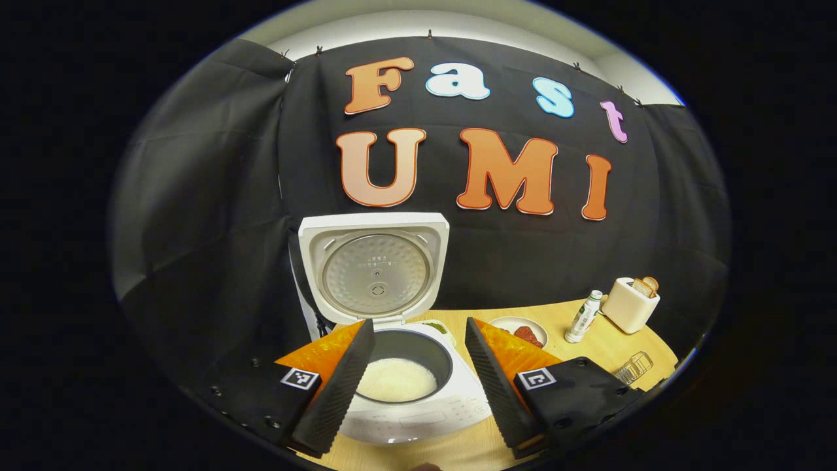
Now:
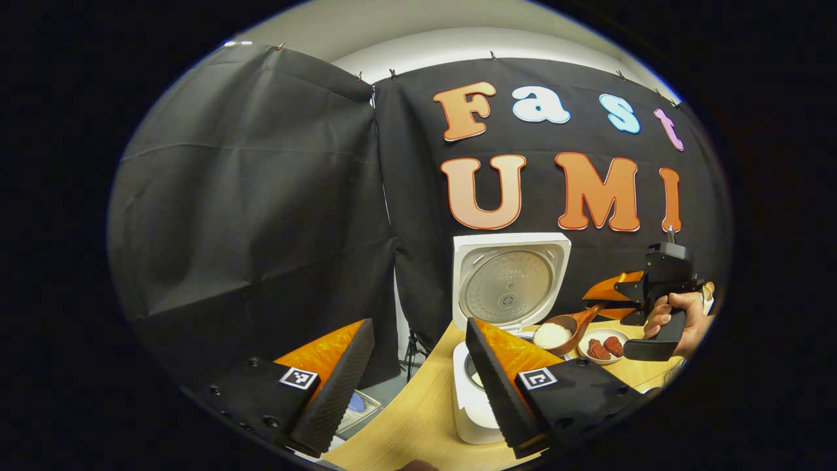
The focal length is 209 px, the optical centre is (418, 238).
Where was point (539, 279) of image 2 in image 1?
[412, 266]
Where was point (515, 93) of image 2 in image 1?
[435, 68]
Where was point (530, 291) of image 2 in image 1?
[404, 280]
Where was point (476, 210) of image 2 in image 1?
[368, 186]
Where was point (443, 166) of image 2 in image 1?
[339, 140]
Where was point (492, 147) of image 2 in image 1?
[393, 121]
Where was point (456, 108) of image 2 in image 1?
[365, 82]
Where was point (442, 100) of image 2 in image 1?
[354, 74]
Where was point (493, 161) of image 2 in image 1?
[390, 134]
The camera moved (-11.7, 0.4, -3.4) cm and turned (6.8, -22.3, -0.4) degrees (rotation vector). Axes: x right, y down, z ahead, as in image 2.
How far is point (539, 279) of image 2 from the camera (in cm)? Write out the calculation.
In image 1: (412, 266)
Lens distortion: too large to triangulate
Estimated depth ≈ 35.2 cm
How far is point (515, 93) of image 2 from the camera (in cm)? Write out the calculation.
In image 1: (435, 68)
Lens distortion: too large to triangulate
Estimated depth ≈ 59.5 cm
